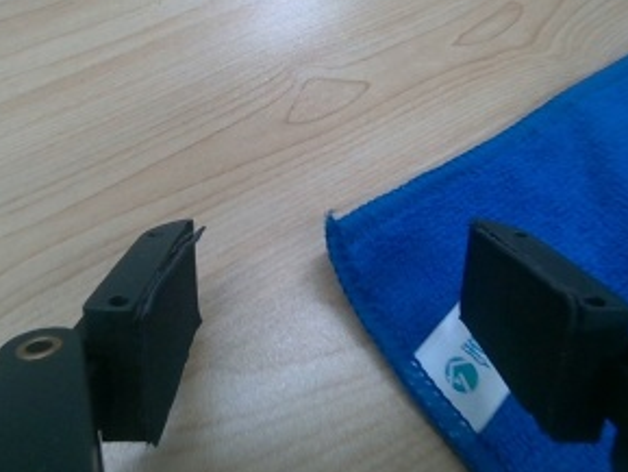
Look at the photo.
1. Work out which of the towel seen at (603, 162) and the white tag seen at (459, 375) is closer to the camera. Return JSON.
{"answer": "white tag"}
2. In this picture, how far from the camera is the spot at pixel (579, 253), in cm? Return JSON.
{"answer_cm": 11.5}
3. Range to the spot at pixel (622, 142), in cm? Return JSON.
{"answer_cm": 14.8}
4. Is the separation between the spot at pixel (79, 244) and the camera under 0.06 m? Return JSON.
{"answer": false}
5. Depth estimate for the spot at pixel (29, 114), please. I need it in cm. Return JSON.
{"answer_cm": 13.4}
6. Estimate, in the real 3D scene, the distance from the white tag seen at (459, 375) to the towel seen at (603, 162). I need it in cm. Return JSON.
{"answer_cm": 8.0}
